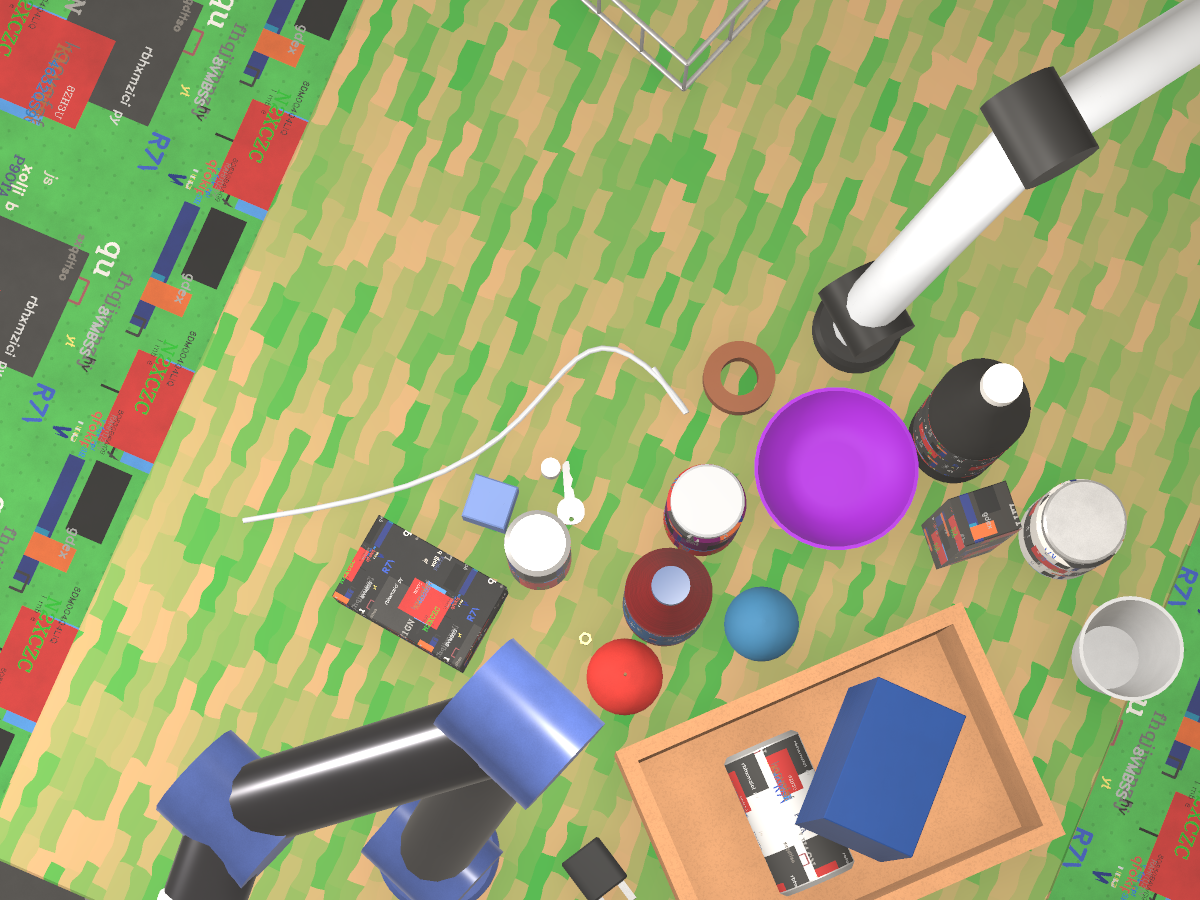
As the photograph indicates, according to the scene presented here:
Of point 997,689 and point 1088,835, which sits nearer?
point 997,689

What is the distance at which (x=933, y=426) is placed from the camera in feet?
7.731

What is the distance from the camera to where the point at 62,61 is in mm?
3273

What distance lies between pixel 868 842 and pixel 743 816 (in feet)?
0.525

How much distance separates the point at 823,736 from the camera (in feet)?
8.145

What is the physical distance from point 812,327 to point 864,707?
0.352m

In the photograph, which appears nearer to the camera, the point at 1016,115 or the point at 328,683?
the point at 1016,115

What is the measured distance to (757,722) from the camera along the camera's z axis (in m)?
2.484

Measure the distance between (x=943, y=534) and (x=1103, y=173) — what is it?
371 millimetres

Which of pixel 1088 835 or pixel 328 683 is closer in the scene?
pixel 328 683

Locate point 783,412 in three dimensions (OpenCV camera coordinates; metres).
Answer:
(0.153, -0.031, 2.485)

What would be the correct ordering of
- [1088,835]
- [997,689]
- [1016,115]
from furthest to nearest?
1. [1088,835]
2. [997,689]
3. [1016,115]

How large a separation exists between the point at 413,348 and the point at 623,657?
32.3 cm

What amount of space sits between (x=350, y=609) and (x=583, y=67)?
50.4 centimetres

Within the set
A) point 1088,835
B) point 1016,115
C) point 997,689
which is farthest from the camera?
point 1088,835

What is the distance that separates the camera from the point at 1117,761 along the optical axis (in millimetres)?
3179

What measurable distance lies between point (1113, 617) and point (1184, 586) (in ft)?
2.534

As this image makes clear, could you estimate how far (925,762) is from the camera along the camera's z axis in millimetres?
2341

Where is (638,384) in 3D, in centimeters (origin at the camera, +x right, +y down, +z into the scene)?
(3.2, -5.5, 252.4)

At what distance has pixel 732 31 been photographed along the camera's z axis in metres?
2.530

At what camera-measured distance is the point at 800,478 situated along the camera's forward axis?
2.510 metres

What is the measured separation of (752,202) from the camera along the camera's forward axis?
2.546 meters

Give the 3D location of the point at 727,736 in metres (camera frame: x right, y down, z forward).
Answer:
(0.106, 0.238, 2.482)
